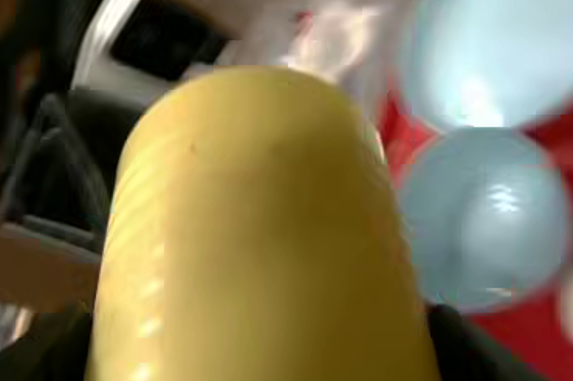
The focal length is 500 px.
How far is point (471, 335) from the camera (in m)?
0.08
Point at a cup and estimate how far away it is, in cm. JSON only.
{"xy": [256, 256], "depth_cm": 7.6}
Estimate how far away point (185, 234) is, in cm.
8.0
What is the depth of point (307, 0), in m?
0.61
